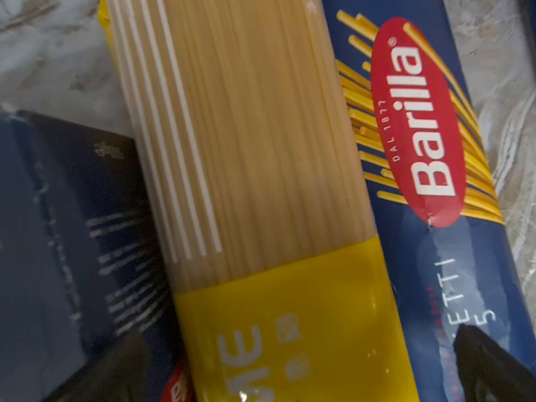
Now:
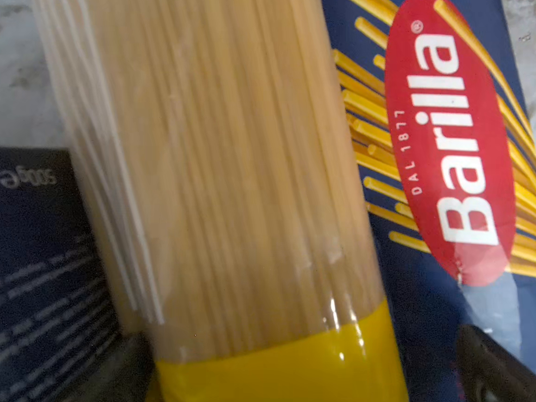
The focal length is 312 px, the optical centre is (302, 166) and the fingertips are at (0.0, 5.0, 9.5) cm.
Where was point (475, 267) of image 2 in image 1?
[439, 213]
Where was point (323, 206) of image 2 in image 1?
[330, 164]
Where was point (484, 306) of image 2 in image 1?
[447, 242]
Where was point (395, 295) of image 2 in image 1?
[384, 239]
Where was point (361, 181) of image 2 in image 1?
[357, 150]
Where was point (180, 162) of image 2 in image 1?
[237, 135]
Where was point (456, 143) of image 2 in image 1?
[422, 123]
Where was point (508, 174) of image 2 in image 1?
[459, 144]
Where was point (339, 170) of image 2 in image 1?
[342, 137]
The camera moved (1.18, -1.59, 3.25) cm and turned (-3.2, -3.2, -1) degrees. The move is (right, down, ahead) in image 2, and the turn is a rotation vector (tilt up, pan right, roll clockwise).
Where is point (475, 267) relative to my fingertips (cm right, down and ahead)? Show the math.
Same point in image 1: (439, 213)
Lens distortion: small
With the camera's turn undone = (439, 213) rotated by (3.2, 3.2, 1) degrees = (459, 199)
Parallax in y = 199 - 267 = -68 px
Pixels from centre = 199 - 166 = 33 px
Depth = (focal length · move down - pixels from centre · move ahead) / parallax = (312 · (-1.59) - 33 · 3.25) / (-68) = (-496.08 - 107.25) / (-68) = -603.33 / (-68) = 8.9 cm
Right of the camera ≈ 4.9 cm
Down from the camera ≈ 2.7 cm
Offset = (right, down, depth) - fingertips = (4.9, 2.7, 8.9) - (0.0, 5.0, 9.5) = (4.9, -2.3, -0.6) cm
Between the fingers? no
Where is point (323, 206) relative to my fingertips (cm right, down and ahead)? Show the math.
Same point in image 1: (330, 164)
Lens distortion: small
With the camera's turn undone = (330, 164) rotated by (3.2, 3.2, 1) degrees = (348, 147)
Parallax in y = 147 - 206 = -59 px
Pixels from centre = 147 - 166 = -19 px
Depth = (focal length · move down - pixels from centre · move ahead) / parallax = (312 · (-1.59) - (-19) · 3.25) / (-59) = (-496.08 - (-61.75)) / (-59) = -434.33 / (-59) = 7.4 cm
Right of the camera = (x - centre x) · depth / focal length = (323 - 302) · 7.4 / 312 = 0.5 cm
Down from the camera = (y - centre y) · depth / focal length = (206 - 166) · 7.4 / 312 = 0.9 cm
Offset = (right, down, depth) - fingertips = (0.5, 0.9, 7.4) - (0.0, 5.0, 9.5) = (0.5, -4.1, -2.1) cm
Between the fingers? no
